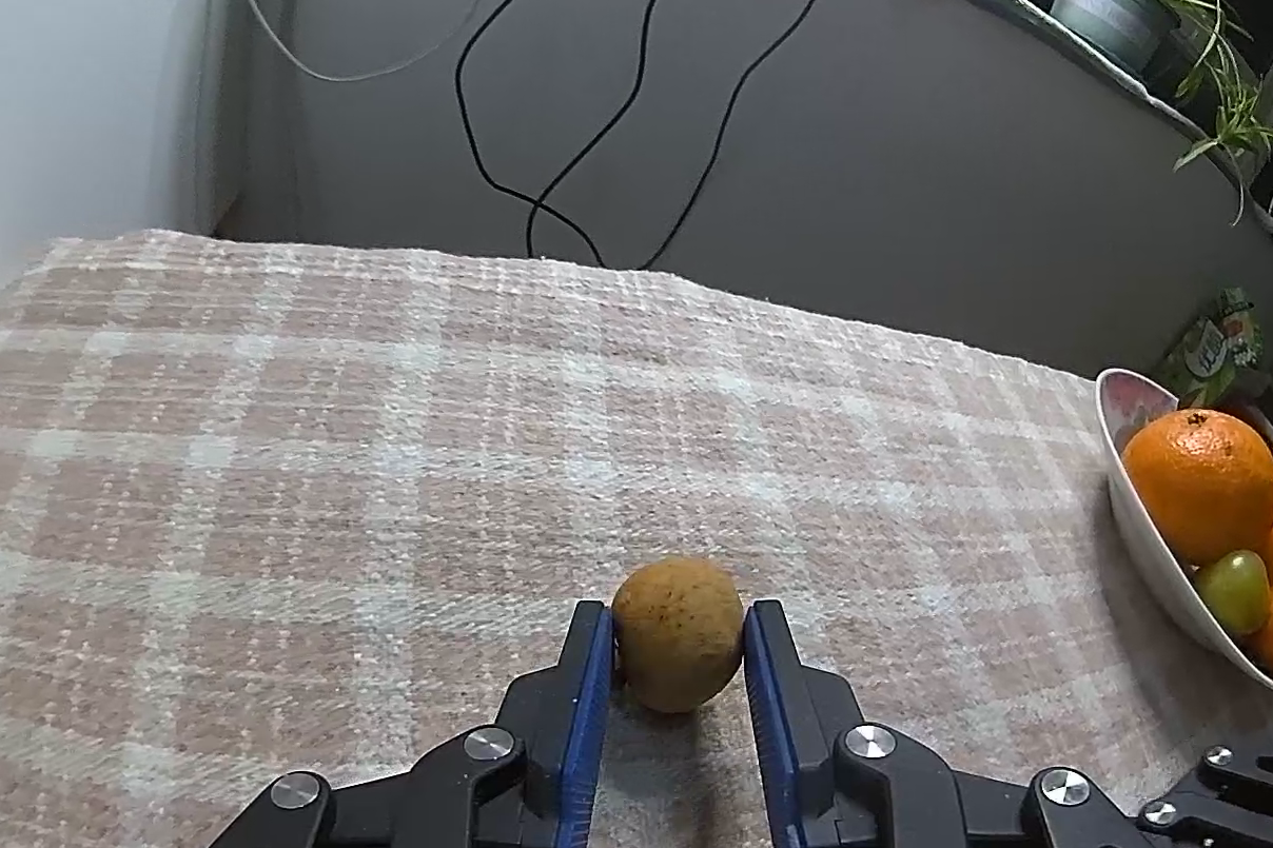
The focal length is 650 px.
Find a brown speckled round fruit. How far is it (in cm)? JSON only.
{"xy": [677, 634], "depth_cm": 11.4}
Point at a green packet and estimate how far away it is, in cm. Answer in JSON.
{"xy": [1219, 350], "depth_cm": 71.0}
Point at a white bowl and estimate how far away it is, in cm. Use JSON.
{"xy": [1151, 566], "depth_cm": 19.2}
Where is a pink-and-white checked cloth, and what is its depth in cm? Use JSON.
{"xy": [324, 439], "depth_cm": 14.0}
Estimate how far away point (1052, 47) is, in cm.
42.3
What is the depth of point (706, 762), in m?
0.122
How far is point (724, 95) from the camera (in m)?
0.429
